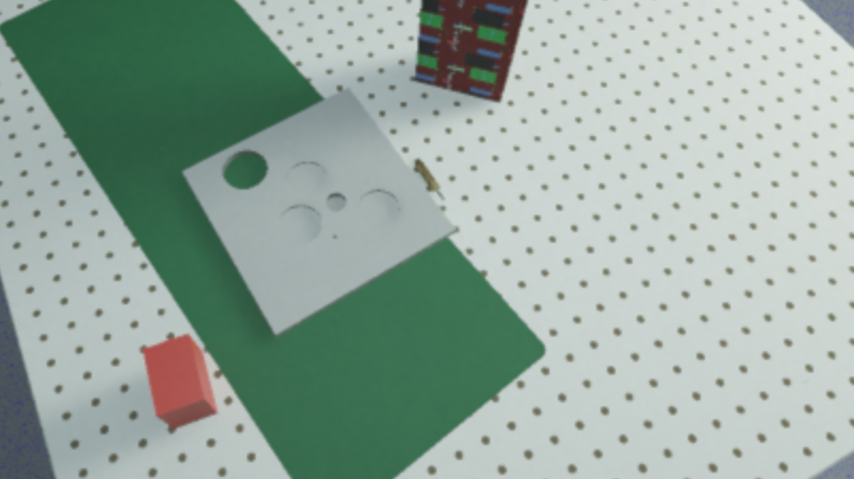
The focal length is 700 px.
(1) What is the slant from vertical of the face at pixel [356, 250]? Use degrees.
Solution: 90
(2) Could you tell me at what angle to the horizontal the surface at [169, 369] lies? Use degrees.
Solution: 0
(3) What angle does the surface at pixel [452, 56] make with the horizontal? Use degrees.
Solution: 90
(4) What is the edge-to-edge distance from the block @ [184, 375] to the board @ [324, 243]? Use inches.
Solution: 2.4
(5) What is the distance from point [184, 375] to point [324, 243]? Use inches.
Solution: 6.9
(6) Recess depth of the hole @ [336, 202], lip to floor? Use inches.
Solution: 0.3
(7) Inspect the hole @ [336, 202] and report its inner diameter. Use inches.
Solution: 0.8
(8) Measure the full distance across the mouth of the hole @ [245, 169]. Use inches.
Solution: 1.8
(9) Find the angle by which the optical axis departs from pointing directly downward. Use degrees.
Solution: 25
